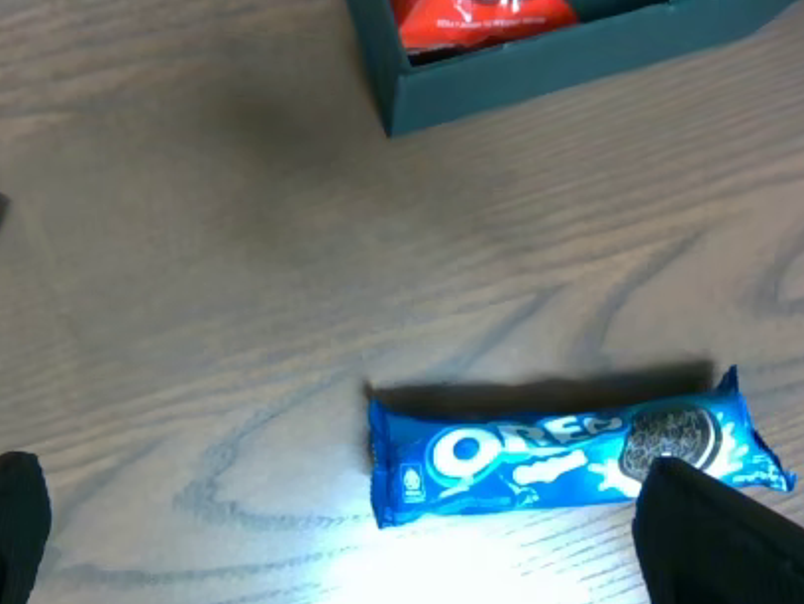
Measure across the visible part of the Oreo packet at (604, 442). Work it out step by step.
Real size ≈ 16.5 cm
Edge pixels: (376, 464), (752, 429)
Apparent size = sqrt((752 - 376)^2 + (464 - 429)^2) = 378 px
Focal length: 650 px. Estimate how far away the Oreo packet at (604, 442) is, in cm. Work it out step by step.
Depth = focal length * real size / apparent size = 650 * 16.5 / 378 = 28.4 cm
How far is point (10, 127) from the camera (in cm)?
34.9
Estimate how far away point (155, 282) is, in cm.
33.5
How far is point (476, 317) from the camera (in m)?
0.33
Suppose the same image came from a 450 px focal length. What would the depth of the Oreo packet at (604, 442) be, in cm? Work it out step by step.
Depth = focal length * real size / apparent size = 450 * 16.5 / 378 = 19.6 cm
